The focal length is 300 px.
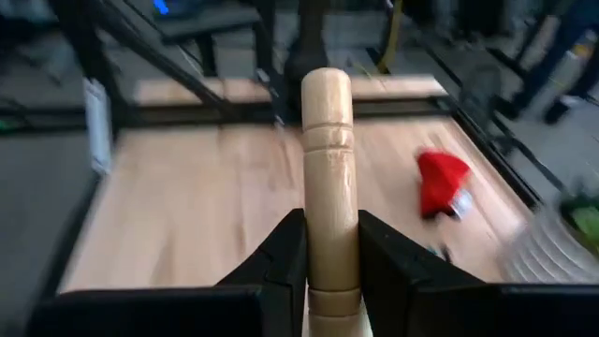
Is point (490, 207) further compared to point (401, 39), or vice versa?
point (401, 39)

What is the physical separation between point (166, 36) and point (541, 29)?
131.40 inches

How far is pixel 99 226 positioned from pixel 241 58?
2459mm

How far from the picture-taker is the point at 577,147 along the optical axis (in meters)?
2.15

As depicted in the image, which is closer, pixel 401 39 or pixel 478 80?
pixel 478 80

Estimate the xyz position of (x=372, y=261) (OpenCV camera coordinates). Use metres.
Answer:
(0.018, 0.025, 0.080)

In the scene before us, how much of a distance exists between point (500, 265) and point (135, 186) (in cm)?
58.8

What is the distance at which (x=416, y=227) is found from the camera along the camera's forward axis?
489mm

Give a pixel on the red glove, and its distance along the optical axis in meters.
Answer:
[441, 183], 0.486 meters

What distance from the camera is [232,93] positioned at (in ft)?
2.38

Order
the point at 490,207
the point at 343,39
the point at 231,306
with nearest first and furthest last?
1. the point at 231,306
2. the point at 490,207
3. the point at 343,39

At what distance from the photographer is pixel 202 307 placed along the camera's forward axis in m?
0.04

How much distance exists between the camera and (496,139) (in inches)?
24.86

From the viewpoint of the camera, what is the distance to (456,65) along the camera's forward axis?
2.89 metres

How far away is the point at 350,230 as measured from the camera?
93mm

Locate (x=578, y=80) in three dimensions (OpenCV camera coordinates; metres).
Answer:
(1.935, -0.621, 2.129)

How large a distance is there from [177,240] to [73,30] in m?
0.35

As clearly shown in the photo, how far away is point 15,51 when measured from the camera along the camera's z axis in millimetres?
2420
